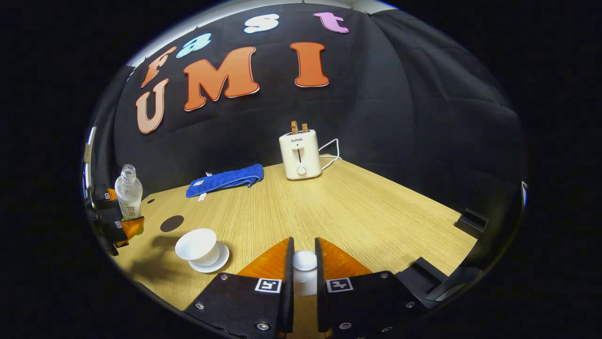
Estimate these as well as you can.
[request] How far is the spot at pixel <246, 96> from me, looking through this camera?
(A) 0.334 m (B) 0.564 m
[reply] B
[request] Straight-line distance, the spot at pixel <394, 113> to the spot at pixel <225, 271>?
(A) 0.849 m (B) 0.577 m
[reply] A
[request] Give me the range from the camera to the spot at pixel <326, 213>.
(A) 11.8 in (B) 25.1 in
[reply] A
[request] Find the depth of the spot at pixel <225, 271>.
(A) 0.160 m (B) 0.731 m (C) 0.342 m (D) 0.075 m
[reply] A
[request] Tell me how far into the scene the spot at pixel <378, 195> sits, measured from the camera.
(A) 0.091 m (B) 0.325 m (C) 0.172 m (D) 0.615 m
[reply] B
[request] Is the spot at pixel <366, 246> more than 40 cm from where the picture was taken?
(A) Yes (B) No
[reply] B
